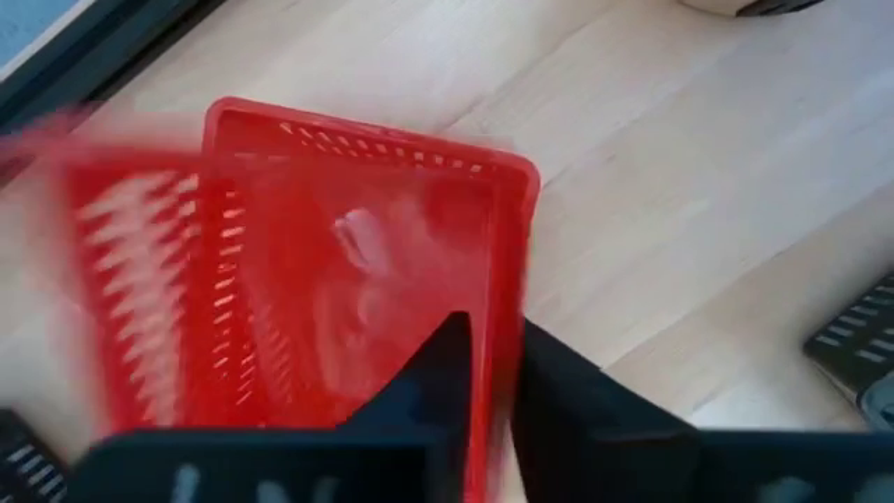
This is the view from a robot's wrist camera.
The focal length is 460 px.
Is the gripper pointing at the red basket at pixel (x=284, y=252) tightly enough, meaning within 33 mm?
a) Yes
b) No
b)
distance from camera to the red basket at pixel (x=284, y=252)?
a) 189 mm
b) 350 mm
a)
